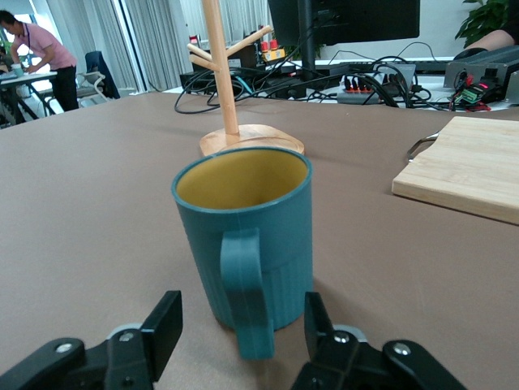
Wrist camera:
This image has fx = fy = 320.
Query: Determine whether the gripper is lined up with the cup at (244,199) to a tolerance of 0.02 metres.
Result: no
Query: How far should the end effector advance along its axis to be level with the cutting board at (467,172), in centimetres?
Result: Roughly 15.8 centimetres.
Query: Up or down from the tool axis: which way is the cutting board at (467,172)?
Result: Move the gripper up.
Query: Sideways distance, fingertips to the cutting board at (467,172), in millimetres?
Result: For the cutting board at (467,172): 218 millimetres right.
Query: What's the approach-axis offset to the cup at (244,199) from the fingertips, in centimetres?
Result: Approx. 7.2 centimetres.
